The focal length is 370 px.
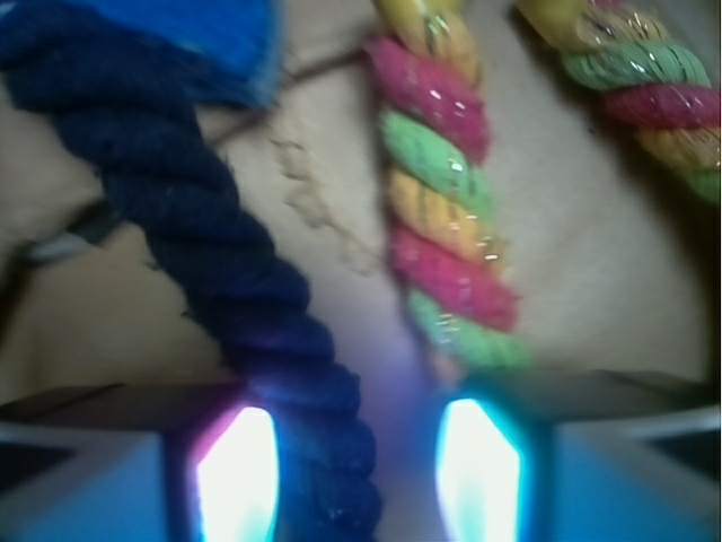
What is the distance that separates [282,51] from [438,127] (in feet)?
0.104

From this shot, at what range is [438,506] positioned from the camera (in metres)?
0.072

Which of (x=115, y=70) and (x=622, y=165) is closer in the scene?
(x=115, y=70)

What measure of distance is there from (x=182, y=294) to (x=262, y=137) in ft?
0.108

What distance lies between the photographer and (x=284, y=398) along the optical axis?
5.9cm

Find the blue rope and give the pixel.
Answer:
[192, 192]

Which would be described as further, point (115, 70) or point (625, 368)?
point (625, 368)

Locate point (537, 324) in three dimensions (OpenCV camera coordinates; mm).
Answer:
(39, 10, 73)

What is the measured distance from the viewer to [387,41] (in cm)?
6.3

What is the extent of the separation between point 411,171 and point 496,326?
0.032 metres

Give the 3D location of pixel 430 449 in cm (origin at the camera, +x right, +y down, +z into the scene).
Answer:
(1.7, 3.4, 7.2)

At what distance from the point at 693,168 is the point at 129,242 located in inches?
4.26

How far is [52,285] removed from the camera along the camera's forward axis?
66 millimetres

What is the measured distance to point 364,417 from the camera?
71 millimetres

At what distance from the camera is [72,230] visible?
0.217 ft

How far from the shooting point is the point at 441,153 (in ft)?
0.206

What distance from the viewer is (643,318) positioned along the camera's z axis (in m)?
0.075
